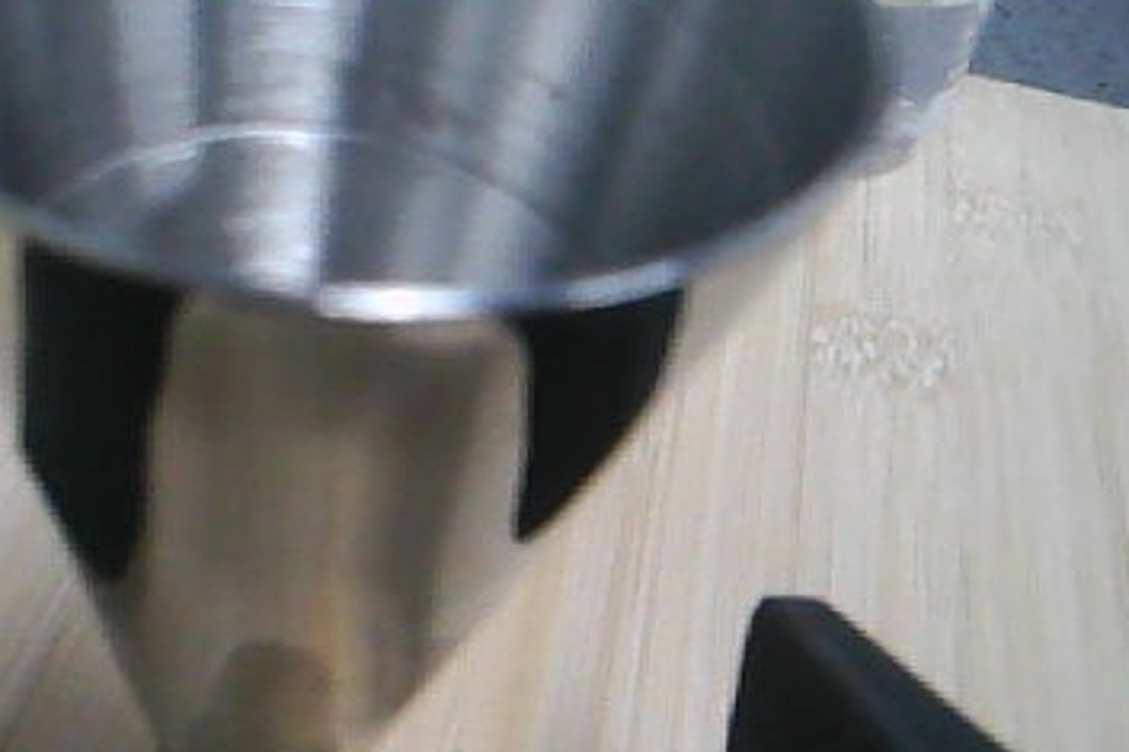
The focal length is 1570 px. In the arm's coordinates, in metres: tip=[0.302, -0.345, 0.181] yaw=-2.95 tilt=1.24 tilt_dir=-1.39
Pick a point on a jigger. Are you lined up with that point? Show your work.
Jigger: pixel (324, 88)
Where the gripper would land if it went straight down: (325, 697)
Error right in the image ~ -0.003 m
Error up in the image ~ 0.010 m
Image right, in the arm's axes = (cos(yaw), sin(yaw)) = (cos(-2.95), sin(-2.95)) = (-0.982, -0.190)
Image up, in the arm's axes = (-sin(yaw), cos(yaw)) = (0.190, -0.982)
Move = error right * image right + error up * image up = -0.003 * (-0.982, -0.190) + 0.010 * (0.190, -0.982) = (0.005, -0.009) m
New position = tip + move = (0.302, -0.345) + (0.005, -0.009) = (0.307, -0.354) m
Length of the move = sqrt(0.005**2 + (-0.009)**2) = 0.010 m
Lined up (within 0.02 m)? 0.010 < 0.02, so yes
